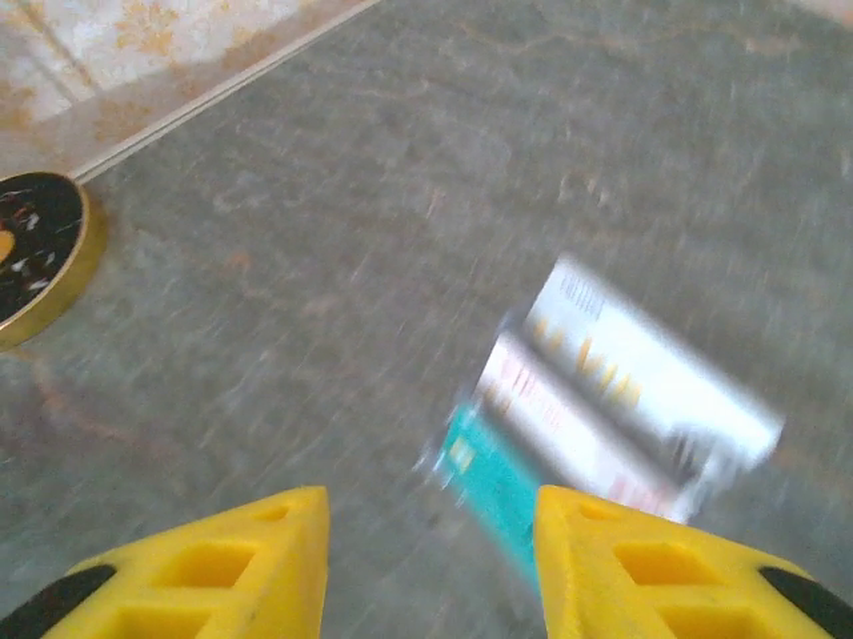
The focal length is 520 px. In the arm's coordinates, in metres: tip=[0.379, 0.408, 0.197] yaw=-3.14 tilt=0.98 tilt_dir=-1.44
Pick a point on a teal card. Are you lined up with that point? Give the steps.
Teal card: pixel (493, 486)
Where the gripper would land if it went straight down: (502, 568)
Error right in the image ≈ 0.002 m
Error up in the image ≈ 0.027 m
Image right, in the arm's axes = (cos(yaw), sin(yaw)) = (cos(-3.14), sin(-3.14)) = (-1.000, -0.002)
Image up, in the arm's axes = (-sin(yaw), cos(yaw)) = (0.002, -1.000)
Move = error right · image right + error up · image up = 0.002 · (-1.000, -0.002) + 0.027 · (0.002, -1.000) = (-0.002, -0.027) m
New position = tip + move = (0.379, 0.408) + (-0.002, -0.027) = (0.377, 0.381) m
Distance to move = √((-0.002)² + (-0.027)²) = 0.027 m
Lined up (within 0.02 m)? 0.027 ≥ 0.02, so no
